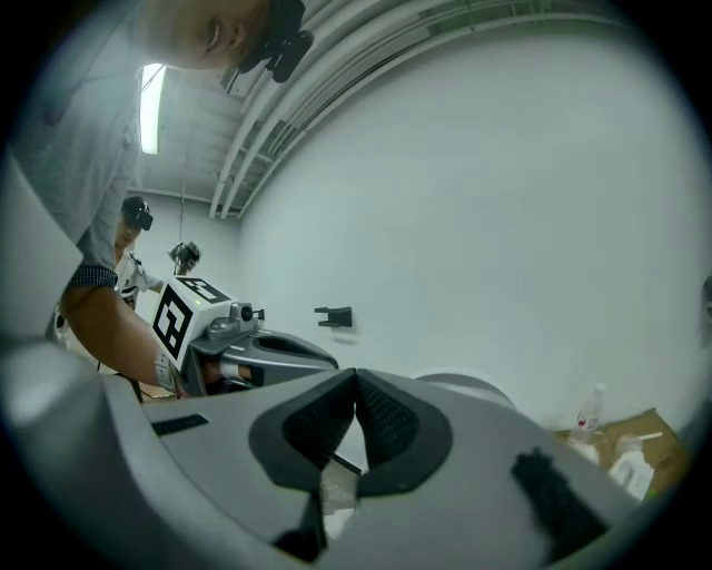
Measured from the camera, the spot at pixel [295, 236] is 44.7 in away.
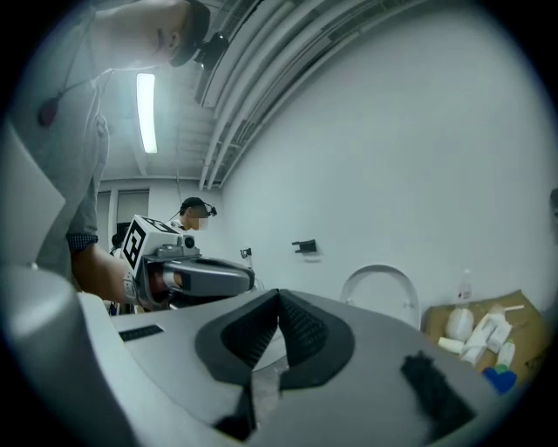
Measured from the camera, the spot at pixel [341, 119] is 28.7 in away.
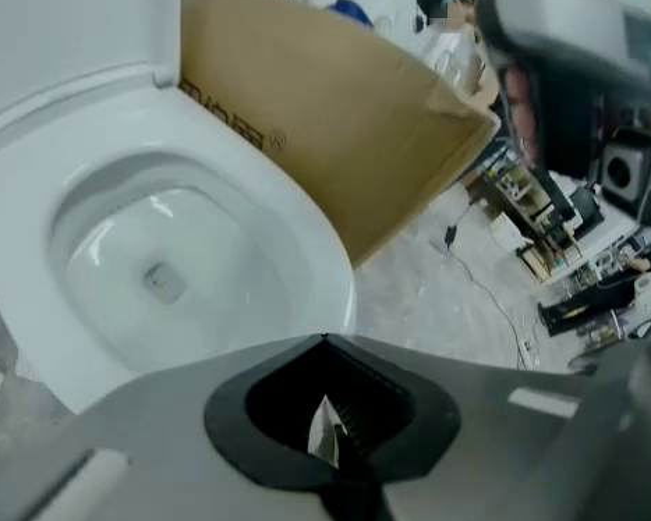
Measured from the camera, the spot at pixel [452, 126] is 7.1 in away.
